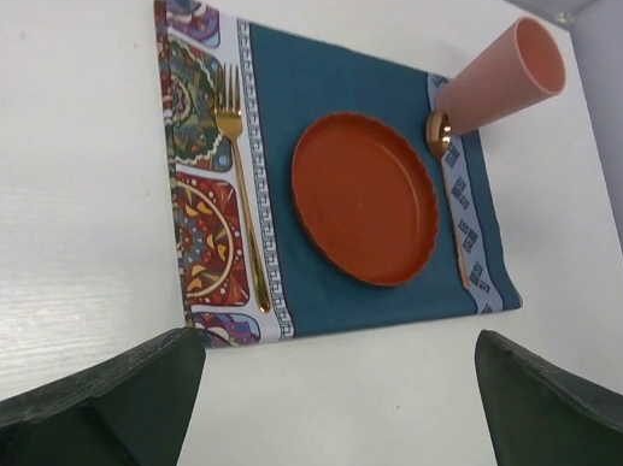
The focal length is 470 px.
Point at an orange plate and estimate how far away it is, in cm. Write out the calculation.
Position in the image: (363, 189)
Edge pixels: (365, 117), (365, 281)
Size in pixels = 281 - 117 = 164 px
Actual size ~ 17.0 cm
Depth = focal length * actual size / size in pixels = 470 * 17.0 / 164 = 48.7 cm
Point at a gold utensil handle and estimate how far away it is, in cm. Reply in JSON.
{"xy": [258, 277], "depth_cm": 38.7}
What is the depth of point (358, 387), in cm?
43.0
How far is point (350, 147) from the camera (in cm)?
47.5
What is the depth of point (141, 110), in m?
0.366
